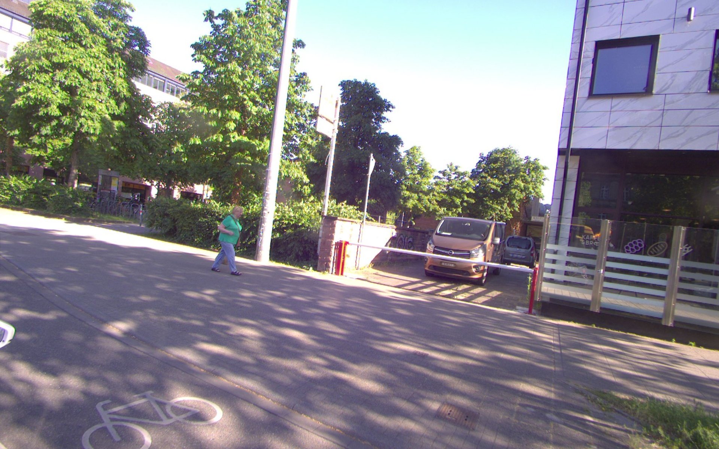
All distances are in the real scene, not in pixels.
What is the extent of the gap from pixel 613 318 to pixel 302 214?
8.70 meters

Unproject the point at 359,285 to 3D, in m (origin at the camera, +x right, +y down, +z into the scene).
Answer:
(-0.05, 1.22, 9.19)

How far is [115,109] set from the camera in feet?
64.1

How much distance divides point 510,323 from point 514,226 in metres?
34.3

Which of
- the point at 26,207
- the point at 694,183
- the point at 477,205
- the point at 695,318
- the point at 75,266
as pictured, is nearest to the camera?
the point at 695,318

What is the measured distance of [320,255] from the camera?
37.5 feet

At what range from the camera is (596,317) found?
7.57 meters

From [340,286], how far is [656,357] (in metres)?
5.96

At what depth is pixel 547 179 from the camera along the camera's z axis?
35225 millimetres

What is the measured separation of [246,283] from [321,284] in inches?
68.6

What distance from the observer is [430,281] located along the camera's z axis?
433 inches

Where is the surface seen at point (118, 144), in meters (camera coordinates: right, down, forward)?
(-13.07, -4.68, 19.88)

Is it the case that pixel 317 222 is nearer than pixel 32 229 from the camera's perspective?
Yes

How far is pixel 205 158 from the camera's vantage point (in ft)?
44.2

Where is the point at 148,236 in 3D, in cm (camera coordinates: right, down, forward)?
(-847, 7, 1472)

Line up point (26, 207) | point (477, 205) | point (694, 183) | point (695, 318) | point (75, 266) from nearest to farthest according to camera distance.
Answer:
1. point (695, 318)
2. point (75, 266)
3. point (694, 183)
4. point (26, 207)
5. point (477, 205)

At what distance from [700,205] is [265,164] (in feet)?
46.7

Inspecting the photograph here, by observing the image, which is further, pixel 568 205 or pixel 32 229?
pixel 32 229

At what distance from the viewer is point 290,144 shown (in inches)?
596

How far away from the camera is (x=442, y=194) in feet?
113

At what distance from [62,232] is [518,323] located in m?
14.9

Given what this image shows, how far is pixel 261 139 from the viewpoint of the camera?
560 inches

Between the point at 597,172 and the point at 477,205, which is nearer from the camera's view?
the point at 597,172
